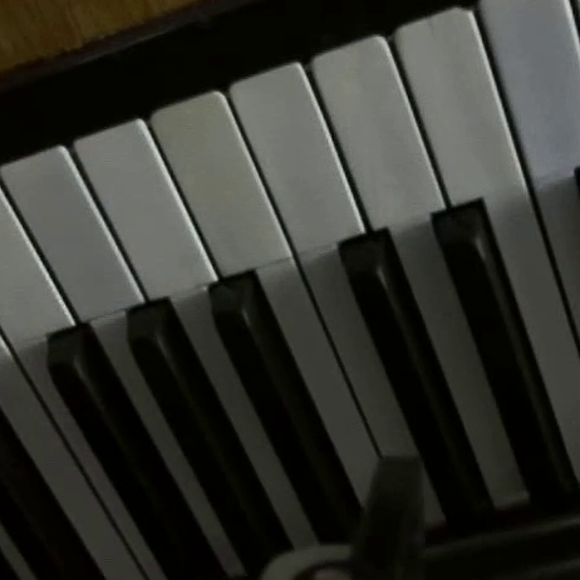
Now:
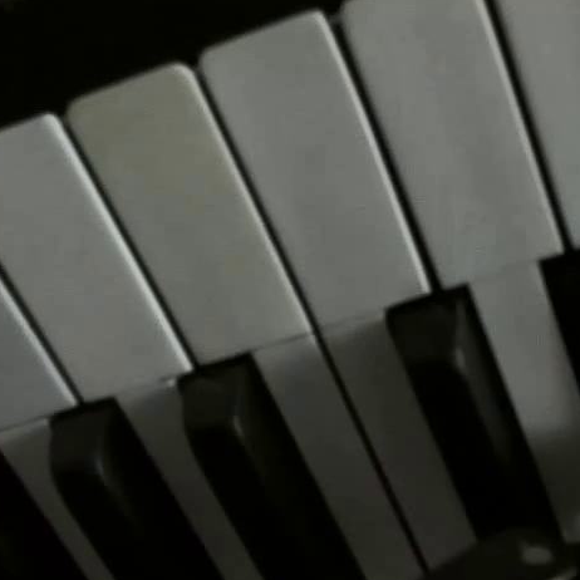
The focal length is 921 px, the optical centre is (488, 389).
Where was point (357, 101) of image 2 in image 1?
[320, 115]
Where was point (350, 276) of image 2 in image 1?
[317, 222]
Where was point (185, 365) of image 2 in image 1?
[213, 277]
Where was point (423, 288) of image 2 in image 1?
[361, 229]
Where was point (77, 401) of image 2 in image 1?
[145, 299]
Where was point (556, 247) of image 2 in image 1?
[441, 205]
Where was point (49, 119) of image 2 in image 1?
[139, 121]
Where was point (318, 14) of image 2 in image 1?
[297, 64]
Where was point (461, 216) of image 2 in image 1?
[383, 185]
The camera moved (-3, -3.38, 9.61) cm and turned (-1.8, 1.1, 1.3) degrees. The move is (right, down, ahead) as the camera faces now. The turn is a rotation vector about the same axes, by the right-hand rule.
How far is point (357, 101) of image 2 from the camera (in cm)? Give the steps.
Same point in image 1: (320, 115)
Lens distortion: small
Without the rotation = (320, 115) rotated by (1.8, -1.1, -1.3) degrees = (293, 86)
Shift in x = 293 − 357 = -64 px
Pixels from centre = 293 − 488 = -195 px
Depth = (focal length × move right − pixels from centre × move ahead) / shift = (921 × (-3) − (-195) × 9.61) / (-64) = (-2763 − (-1873.95)) / (-64) = -889.05 / (-64) = 13.9 cm
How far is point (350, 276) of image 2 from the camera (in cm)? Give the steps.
Same point in image 1: (317, 222)
Lens distortion: small
Without the rotation = (317, 222) rotated by (1.8, -1.1, -1.3) degrees = (293, 195)
Shift in y = 195 − 276 = -81 px
Pixels from centre = 195 − 389 = -194 px
Depth = (focal length × move down − pixels from centre × move ahead) / shift = (921 × (-3.38) − (-194) × 9.61) / (-81) = (-3112.98 − (-1864.34)) / (-81) = -1248.64 / (-81) = 15.4 cm
